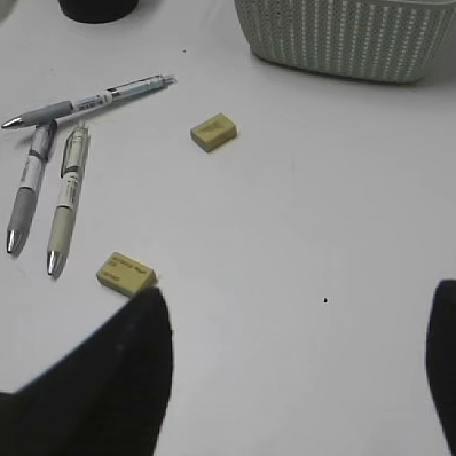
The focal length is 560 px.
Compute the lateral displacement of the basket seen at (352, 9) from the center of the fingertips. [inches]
To be in line with the basket seen at (352, 9), the fingertips should slide 1.8 inches to the right.
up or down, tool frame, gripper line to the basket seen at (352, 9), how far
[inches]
The TCP, moving up or down in the tool frame to center on the basket seen at (352, 9), needs to go 1.3 inches up.
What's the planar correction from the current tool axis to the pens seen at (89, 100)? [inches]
The sideways and vertical offset from the gripper's axis to the pens seen at (89, 100) is 6.6 inches to the left and 1.4 inches down.
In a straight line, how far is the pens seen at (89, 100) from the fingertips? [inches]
The separation between the fingertips and the pens seen at (89, 100) measures 15.8 inches.
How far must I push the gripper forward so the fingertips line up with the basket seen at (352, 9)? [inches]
Counting only the direction the gripper points, the basket seen at (352, 9) is ahead of the jaw tips by 14.6 inches.
